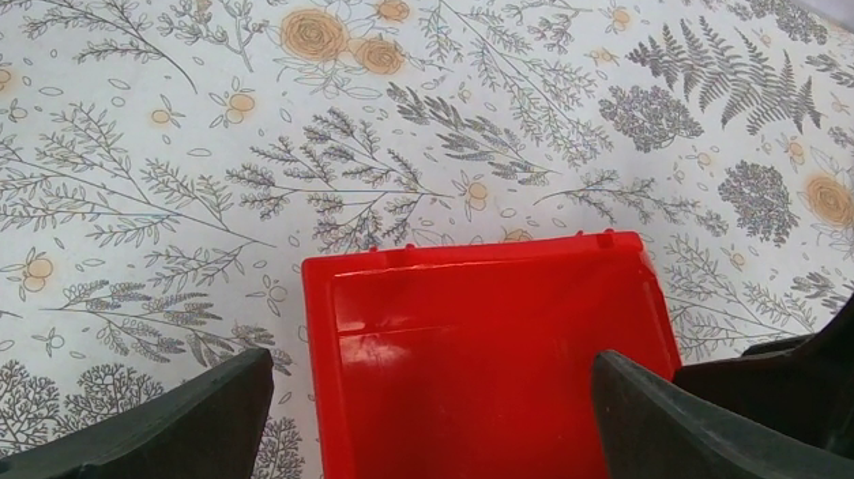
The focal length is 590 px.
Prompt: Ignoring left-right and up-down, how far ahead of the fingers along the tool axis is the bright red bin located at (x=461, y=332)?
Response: 8.8 centimetres

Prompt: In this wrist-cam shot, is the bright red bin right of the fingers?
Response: Yes

